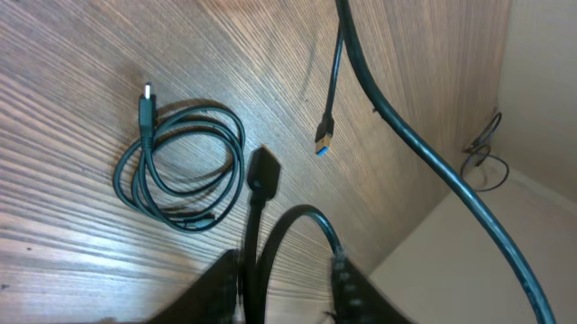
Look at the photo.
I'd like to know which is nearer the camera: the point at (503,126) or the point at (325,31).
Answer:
The point at (325,31)
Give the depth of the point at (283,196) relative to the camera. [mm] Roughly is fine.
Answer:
413 mm
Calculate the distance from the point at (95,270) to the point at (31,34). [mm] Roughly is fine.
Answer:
230 mm
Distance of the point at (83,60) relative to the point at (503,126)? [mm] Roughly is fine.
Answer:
859 mm
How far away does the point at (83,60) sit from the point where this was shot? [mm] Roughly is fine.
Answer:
195 mm
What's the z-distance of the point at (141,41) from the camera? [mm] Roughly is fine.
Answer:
208 mm
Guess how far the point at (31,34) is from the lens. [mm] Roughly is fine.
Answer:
174 mm
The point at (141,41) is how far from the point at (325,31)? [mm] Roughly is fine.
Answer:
173 mm
